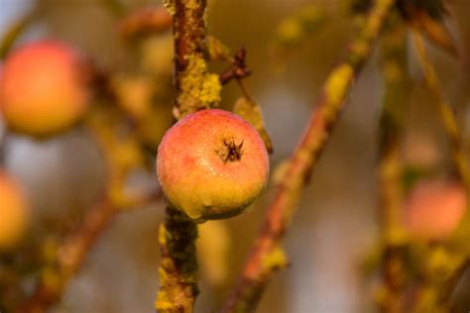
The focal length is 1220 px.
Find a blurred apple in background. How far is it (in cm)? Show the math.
Location: (434, 208)
Endpoints: (411, 233), (461, 184)
Size in pixels = √((461 − 411)² + (233 − 184)²) = 70 px
Real size ≈ 5.4 cm
Depth = focal length × real size ÷ size in pixels = 1220 × 5.4 ÷ 70 = 94.1 cm
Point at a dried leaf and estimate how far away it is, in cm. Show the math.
Location: (253, 118)
Endpoints: (240, 97), (272, 152)
Size in pixels = √((272 − 240)² + (152 − 97)²) = 64 px
Real size ≈ 3.2 cm
Depth = focal length × real size ÷ size in pixels = 1220 × 3.2 ÷ 64 = 61.0 cm
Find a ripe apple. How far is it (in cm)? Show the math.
Location: (212, 164)
Endpoints: (160, 183), (264, 146)
Size in pixels = √((264 − 160)² + (183 − 146)²) = 110 px
Real size ≈ 5.1 cm
Depth = focal length × real size ÷ size in pixels = 1220 × 5.1 ÷ 110 = 56.6 cm
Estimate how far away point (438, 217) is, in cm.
92.7
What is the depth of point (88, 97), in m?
1.01
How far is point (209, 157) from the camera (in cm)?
55.9
